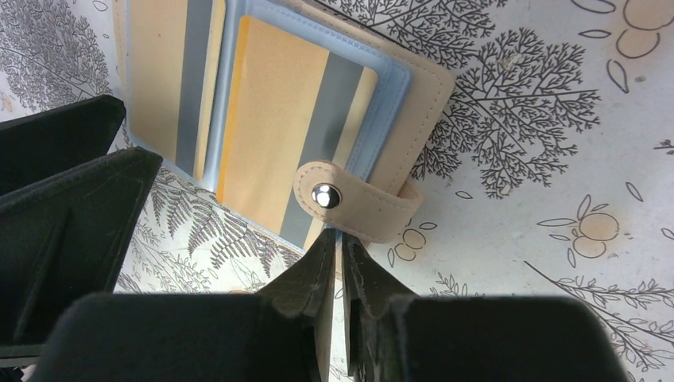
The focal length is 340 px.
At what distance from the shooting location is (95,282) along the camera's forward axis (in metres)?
0.14

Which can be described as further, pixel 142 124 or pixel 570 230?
pixel 142 124

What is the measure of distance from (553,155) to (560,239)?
0.03 metres

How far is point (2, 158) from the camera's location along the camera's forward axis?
0.17 metres

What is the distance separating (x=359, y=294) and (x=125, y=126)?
192 millimetres

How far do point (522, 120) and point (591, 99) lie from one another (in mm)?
18

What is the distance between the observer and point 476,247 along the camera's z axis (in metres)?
0.13

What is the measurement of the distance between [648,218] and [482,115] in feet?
0.18

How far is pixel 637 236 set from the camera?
0.10m

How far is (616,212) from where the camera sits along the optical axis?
10.2 cm

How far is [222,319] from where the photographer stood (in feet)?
0.11

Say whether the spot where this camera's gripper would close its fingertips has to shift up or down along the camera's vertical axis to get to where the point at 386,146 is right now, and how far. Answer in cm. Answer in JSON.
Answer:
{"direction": "up", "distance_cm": 3.5}

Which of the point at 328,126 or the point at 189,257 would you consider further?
the point at 189,257

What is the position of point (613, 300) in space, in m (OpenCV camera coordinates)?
(0.090, 0.035, 0.112)

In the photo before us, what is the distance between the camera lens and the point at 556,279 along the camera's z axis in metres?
0.12

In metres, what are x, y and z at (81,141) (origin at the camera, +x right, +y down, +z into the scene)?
(-0.141, -0.029, 0.186)

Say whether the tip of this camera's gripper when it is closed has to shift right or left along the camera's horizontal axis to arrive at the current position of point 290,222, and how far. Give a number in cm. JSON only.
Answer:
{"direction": "left", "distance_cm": 2.1}

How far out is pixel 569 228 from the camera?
0.360 feet

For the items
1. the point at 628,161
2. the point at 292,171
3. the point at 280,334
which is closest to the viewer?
the point at 280,334

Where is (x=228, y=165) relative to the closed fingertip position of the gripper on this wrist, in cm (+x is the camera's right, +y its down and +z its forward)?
(-4.9, -3.1, 0.3)

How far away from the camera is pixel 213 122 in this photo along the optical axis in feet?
0.49

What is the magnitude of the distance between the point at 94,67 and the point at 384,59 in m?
0.18

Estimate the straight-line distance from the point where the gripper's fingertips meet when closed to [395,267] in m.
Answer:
0.03

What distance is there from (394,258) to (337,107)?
68 mm

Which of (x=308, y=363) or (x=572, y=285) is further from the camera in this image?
(x=572, y=285)

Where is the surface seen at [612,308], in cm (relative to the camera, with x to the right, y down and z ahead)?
(9.1, 3.8, 11.3)

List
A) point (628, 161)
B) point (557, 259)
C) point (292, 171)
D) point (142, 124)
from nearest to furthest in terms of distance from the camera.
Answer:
point (628, 161), point (557, 259), point (292, 171), point (142, 124)
